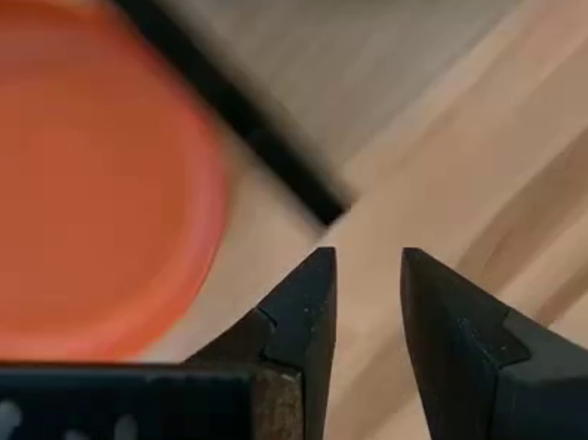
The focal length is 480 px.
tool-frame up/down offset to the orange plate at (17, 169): 0.022m down
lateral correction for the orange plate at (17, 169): 0.177m left
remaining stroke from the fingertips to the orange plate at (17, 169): 0.143m
